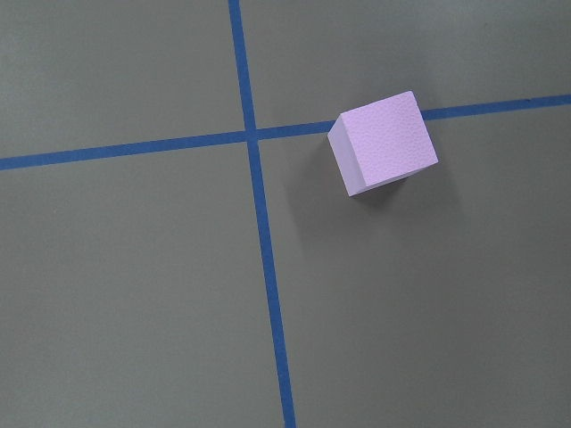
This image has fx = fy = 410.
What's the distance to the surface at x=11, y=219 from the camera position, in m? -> 0.351 m
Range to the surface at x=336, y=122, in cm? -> 32.9 cm
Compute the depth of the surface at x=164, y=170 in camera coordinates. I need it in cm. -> 36.3 cm
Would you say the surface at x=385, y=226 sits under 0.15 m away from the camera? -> No
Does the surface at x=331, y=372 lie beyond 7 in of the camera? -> Yes
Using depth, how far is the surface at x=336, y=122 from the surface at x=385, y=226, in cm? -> 10.7 cm
